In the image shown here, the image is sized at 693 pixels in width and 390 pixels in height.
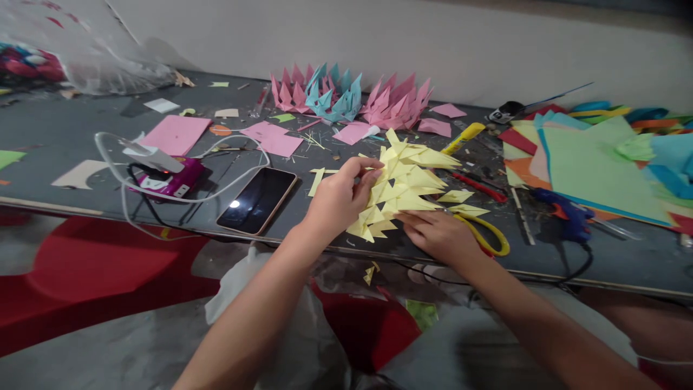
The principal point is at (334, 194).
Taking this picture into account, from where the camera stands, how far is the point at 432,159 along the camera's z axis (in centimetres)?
20.2

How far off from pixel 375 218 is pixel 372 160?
0.288 ft

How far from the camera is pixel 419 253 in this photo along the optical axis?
0.266 meters

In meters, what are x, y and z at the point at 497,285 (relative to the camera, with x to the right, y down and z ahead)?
(0.199, 0.147, 0.209)

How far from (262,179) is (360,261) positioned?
2.667ft

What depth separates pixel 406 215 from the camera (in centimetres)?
25.9

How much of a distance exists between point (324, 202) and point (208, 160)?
30.3 cm

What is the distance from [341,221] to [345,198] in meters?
0.034

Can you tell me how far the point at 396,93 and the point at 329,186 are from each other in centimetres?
46.4

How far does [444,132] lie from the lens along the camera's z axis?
1.450 ft

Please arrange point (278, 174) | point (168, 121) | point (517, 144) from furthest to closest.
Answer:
point (517, 144)
point (168, 121)
point (278, 174)

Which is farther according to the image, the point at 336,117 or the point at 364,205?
the point at 336,117

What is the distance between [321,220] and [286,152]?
26.0 cm

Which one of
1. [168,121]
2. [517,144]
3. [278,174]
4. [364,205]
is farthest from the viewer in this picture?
[517,144]

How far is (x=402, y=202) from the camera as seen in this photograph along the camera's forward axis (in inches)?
7.83

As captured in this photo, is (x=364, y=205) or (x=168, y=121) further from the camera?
(x=168, y=121)

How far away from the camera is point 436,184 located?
198 millimetres

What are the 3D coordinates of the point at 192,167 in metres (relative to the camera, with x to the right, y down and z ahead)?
(-0.248, -0.062, 0.298)

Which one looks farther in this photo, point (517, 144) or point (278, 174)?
point (517, 144)

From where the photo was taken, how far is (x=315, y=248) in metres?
0.177

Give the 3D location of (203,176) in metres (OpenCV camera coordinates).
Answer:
(-0.243, -0.044, 0.315)

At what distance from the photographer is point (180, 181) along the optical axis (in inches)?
10.86

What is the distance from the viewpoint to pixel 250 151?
360mm
